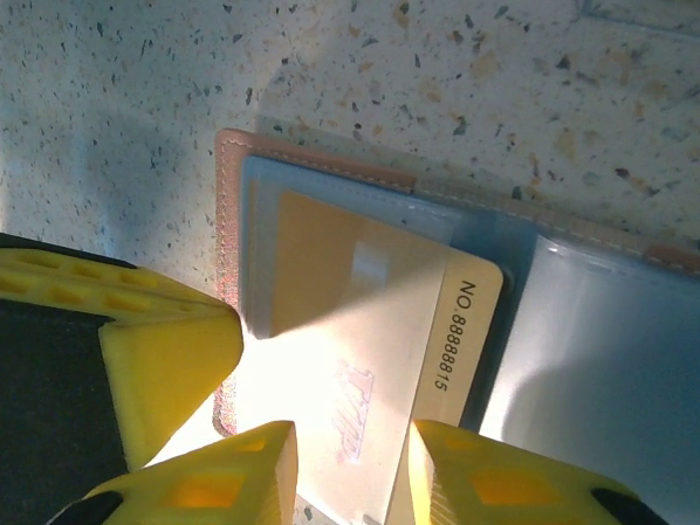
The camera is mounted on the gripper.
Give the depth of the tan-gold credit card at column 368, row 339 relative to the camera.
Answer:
Roughly 107 millimetres.
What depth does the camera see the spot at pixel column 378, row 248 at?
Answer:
Roughly 100 millimetres.
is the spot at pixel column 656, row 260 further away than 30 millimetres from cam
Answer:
Yes.
